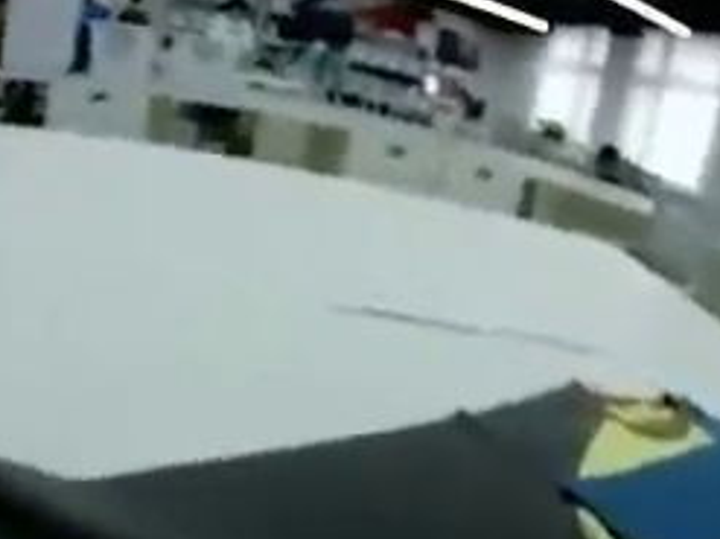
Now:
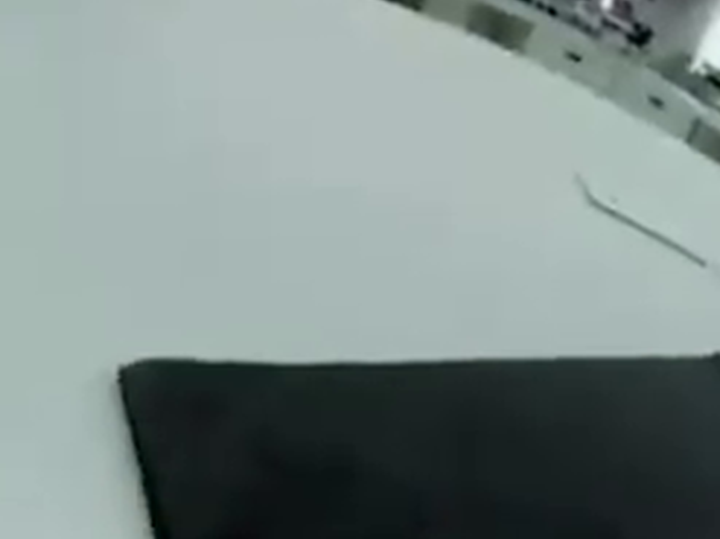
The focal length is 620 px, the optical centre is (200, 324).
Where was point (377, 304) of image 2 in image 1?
[115, 448]
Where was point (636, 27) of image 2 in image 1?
[468, 102]
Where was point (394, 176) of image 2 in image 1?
[152, 333]
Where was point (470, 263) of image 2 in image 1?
[210, 396]
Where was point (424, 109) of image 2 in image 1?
[197, 259]
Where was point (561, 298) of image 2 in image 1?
[301, 406]
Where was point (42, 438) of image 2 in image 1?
out of view
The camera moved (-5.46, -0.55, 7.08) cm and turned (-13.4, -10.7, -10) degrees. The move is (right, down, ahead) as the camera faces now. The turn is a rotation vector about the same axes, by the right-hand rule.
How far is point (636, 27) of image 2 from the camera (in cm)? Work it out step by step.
In image 1: (468, 102)
Lens distortion: too large to triangulate
Depth ≈ 403.7 cm
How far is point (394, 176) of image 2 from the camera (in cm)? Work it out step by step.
In image 1: (152, 333)
Lens distortion: too large to triangulate
Depth ≈ 31.5 cm
